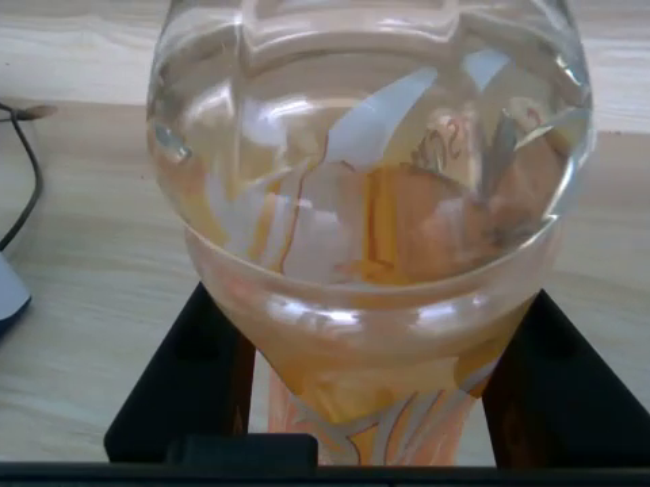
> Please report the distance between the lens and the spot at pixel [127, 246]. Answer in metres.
0.332 meters
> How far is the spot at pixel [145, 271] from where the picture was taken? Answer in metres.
0.310 meters
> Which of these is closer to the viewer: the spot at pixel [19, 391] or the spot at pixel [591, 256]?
The spot at pixel [19, 391]
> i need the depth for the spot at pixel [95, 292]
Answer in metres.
0.296 meters
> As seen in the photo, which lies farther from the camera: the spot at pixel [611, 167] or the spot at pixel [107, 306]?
The spot at pixel [611, 167]
